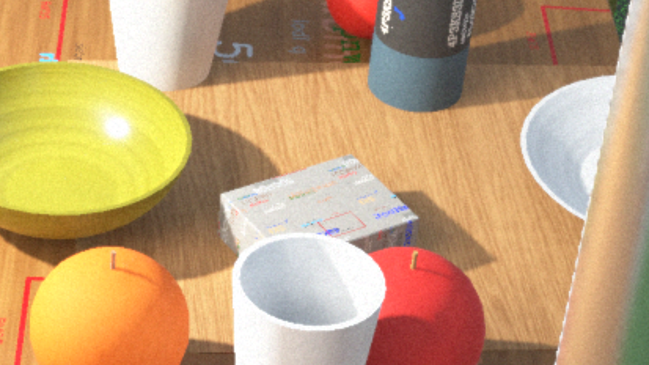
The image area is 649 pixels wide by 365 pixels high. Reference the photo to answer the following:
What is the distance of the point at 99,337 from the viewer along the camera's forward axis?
998mm

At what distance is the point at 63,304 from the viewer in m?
1.00

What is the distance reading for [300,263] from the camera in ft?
3.29

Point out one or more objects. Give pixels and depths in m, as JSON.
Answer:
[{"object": "box", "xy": [319, 208], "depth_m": 1.144}, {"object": "bowl", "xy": [57, 147], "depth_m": 1.208}]

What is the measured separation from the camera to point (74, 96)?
1.22 meters
